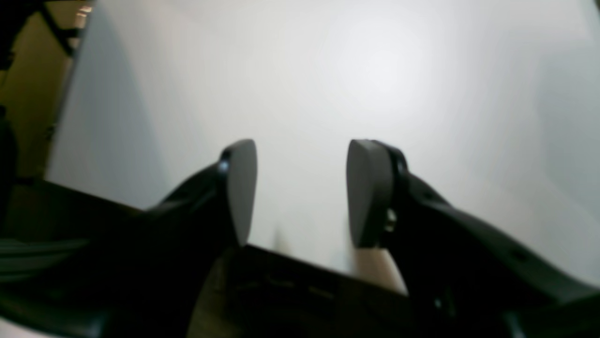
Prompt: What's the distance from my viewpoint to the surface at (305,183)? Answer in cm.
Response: Maybe 17.2 cm.

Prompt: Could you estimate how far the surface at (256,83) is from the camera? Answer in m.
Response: The depth is 0.198 m.

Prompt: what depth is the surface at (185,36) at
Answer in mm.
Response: Depth: 232 mm.

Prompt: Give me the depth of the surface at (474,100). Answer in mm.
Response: Depth: 144 mm.

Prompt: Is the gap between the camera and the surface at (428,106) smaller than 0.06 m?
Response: no

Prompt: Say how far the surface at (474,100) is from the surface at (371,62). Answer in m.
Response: I'd say 0.066 m.

